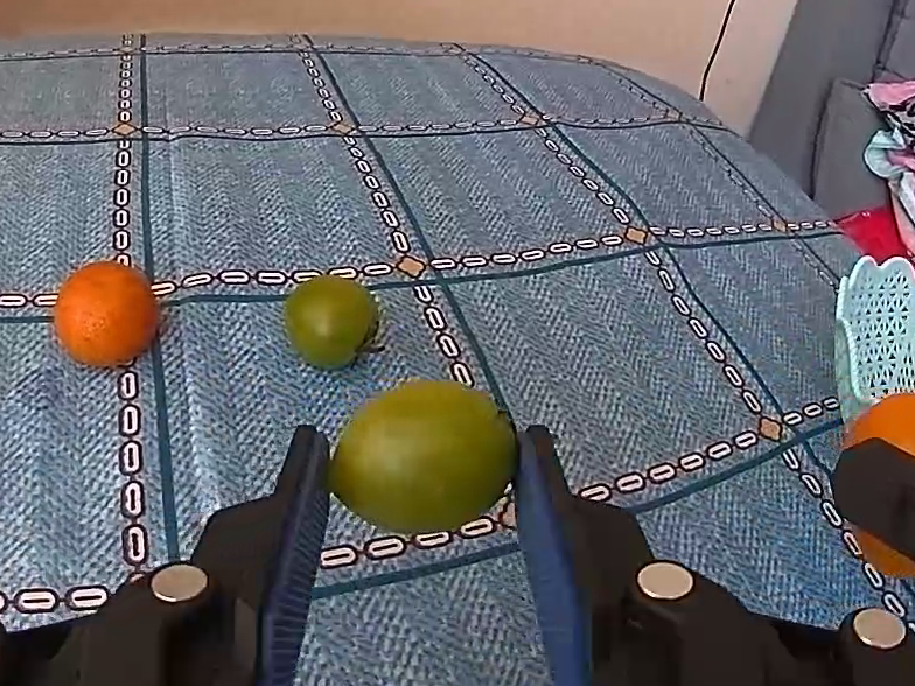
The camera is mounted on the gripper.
To widen the gap between the orange at column 103, row 307 and the green lemon-shaped fruit at column 426, row 454 by nudging only the green lemon-shaped fruit at column 426, row 454, which side of the green lemon-shaped fruit at column 426, row 454 do you touch, right or left, in the camera's view?
left
Facing the lens head-on, would the orange at column 103, row 307 be off to your left or right?
right
If the camera may only move in a straight line, which of the orange at column 103, row 307 or the green lemon-shaped fruit at column 426, row 454 is the longer trip to bump?
the orange
